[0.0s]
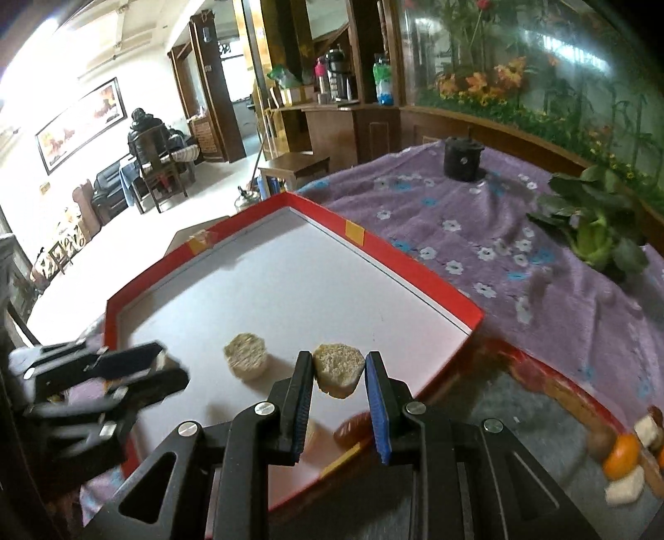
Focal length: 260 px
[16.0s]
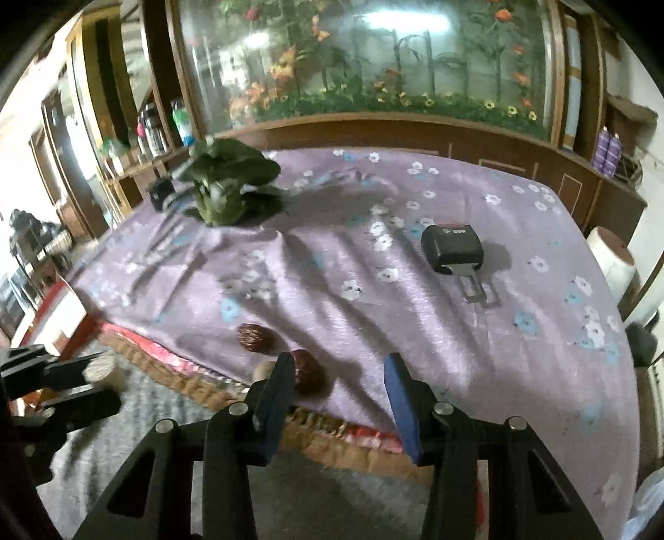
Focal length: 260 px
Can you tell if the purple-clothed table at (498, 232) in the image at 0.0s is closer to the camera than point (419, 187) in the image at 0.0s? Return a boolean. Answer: true
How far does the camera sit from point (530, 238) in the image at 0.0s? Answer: around 23.3 cm
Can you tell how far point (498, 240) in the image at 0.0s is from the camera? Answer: around 23.4 cm
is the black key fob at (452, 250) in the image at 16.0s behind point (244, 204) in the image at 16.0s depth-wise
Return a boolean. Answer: false
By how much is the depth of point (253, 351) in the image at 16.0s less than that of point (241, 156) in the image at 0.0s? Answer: 295.7 cm
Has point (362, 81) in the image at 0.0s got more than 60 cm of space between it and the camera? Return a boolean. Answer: true
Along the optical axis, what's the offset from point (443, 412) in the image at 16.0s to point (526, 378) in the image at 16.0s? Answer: around 5.9 cm
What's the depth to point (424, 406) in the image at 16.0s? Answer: around 7.8 cm
